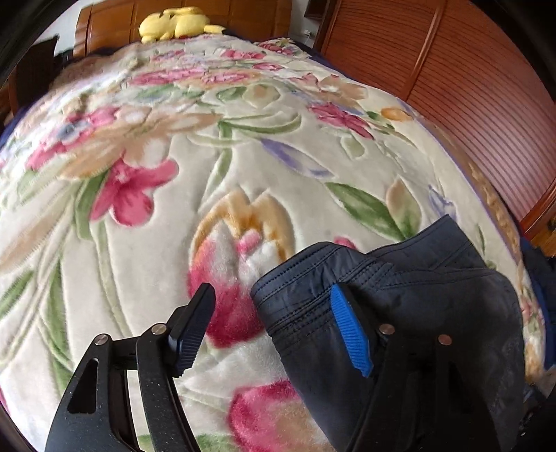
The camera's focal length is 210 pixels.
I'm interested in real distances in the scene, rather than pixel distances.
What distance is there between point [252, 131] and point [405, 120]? 38.2 centimetres
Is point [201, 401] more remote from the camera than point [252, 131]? No
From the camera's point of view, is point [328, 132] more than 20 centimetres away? Yes
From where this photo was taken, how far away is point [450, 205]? 28.9 centimetres
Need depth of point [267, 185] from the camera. 20.5 centimetres
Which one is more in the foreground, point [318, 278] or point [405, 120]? Point [318, 278]
